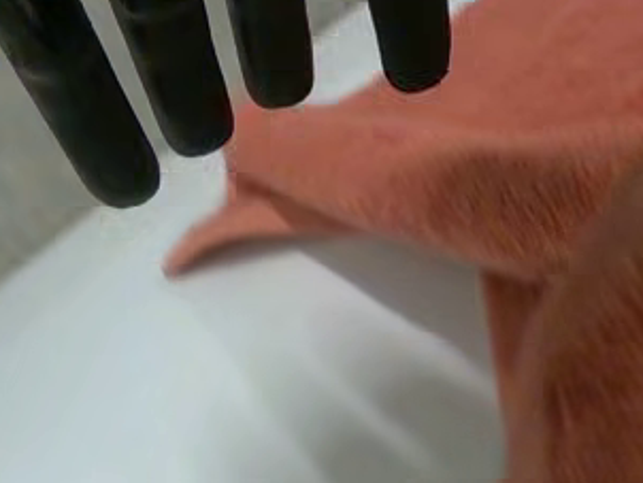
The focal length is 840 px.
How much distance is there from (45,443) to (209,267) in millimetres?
110

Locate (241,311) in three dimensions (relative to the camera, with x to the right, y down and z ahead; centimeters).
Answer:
(-3.3, 3.0, 35.4)

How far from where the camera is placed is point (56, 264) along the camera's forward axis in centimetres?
58.8

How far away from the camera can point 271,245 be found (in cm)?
39.2

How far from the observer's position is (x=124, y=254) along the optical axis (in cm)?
51.7

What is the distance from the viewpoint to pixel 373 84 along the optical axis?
0.489m

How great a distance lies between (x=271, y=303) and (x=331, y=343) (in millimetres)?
58

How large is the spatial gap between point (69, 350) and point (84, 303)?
0.056 m

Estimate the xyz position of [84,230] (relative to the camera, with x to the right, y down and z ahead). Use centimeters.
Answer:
(-16.8, -0.6, 61.9)

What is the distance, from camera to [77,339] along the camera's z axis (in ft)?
1.454

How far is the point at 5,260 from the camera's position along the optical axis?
2.124 ft

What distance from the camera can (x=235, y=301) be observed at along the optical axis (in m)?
0.366

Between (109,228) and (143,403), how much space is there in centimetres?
26.2

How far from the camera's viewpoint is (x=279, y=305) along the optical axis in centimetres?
34.0

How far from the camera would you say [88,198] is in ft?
2.157

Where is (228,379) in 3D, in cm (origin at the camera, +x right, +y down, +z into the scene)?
(-3.4, 5.2, 31.4)

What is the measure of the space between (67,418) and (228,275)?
94mm

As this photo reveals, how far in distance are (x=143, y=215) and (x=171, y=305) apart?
0.161 m
